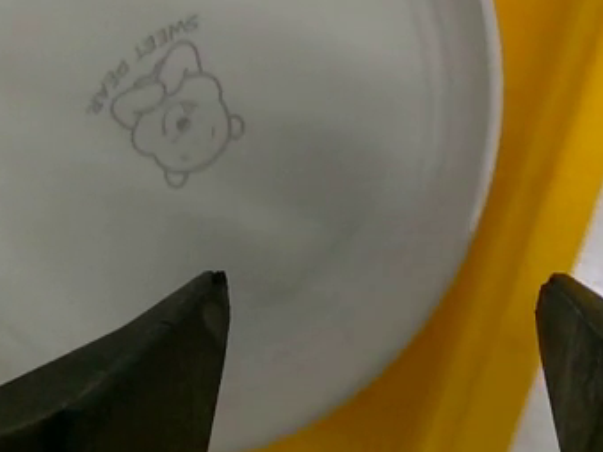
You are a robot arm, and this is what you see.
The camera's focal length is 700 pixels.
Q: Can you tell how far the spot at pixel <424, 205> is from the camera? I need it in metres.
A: 0.192 metres
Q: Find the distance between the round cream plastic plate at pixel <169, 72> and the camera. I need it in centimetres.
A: 22.8 centimetres
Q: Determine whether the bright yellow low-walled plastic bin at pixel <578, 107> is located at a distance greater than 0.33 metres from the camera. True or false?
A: false
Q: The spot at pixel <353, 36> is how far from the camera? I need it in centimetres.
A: 20.7 centimetres
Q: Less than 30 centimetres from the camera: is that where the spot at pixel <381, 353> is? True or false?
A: true
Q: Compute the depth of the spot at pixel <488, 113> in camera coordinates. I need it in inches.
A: 6.6 inches
